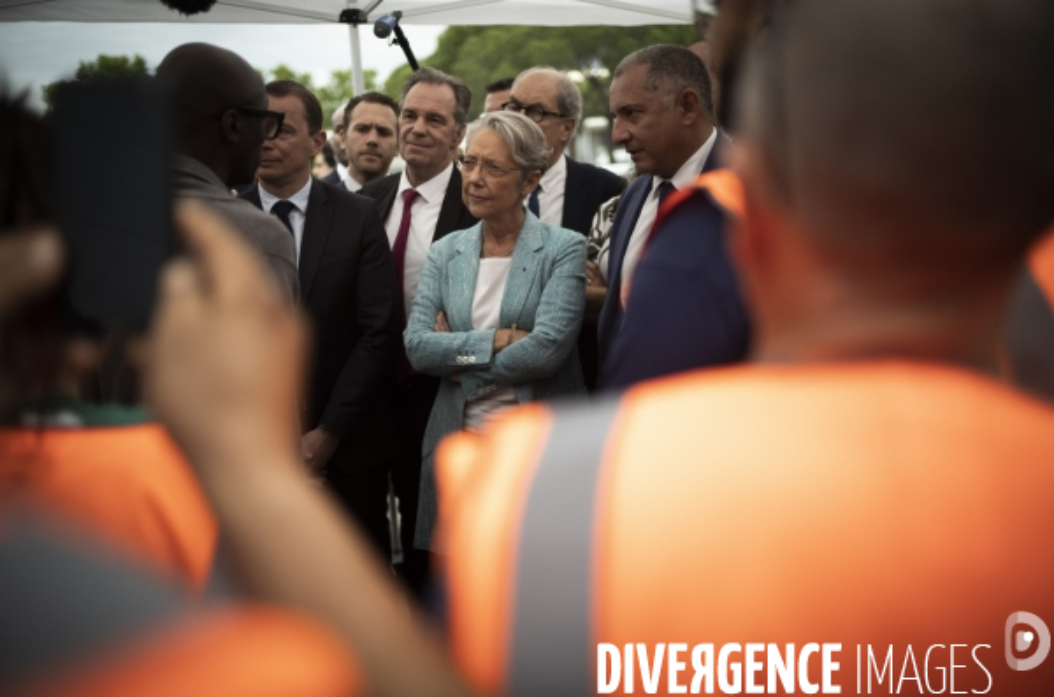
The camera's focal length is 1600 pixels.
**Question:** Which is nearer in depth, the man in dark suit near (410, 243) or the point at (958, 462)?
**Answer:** the point at (958, 462)

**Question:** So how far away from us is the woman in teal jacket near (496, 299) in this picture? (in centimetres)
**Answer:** 333 cm

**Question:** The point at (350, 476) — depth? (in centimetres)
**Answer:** 347 cm

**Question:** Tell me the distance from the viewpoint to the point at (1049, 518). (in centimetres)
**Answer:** 161 cm

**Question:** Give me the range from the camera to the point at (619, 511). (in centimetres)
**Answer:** 160 cm

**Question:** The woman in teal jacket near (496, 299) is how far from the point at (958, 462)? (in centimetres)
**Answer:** 180 cm

